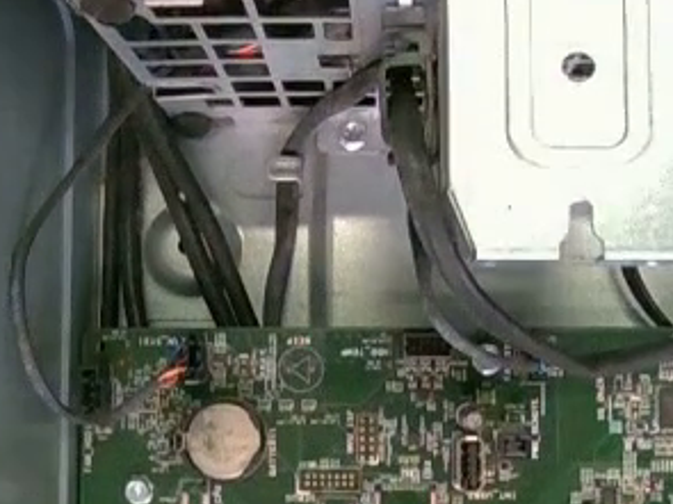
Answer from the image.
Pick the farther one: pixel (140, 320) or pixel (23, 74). Pixel (140, 320)
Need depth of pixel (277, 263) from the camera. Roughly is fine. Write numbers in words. Twenty-six centimetres
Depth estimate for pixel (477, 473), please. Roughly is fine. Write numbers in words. Twenty-three centimetres
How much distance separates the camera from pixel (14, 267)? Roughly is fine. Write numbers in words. Twenty-one centimetres
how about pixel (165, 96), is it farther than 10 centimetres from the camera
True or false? True
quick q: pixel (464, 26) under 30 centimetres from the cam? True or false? True
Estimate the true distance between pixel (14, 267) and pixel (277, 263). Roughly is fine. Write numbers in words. Eight centimetres
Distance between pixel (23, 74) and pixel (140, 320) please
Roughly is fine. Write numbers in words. Eight centimetres
